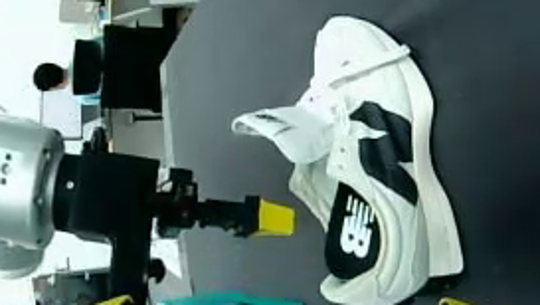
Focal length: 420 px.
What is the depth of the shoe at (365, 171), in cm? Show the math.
Actual size ≈ 21.3 cm
Endpoints: (315, 77), (425, 283)
Size in the image = √((425 - 315)² + (283 - 77)²) = 234 px
Depth = focal length · actual size / size in the image = 420 · 21.3 / 234 = 38.2 cm
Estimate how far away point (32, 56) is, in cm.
301.7
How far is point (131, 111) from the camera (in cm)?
278.0
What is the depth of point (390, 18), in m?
0.413
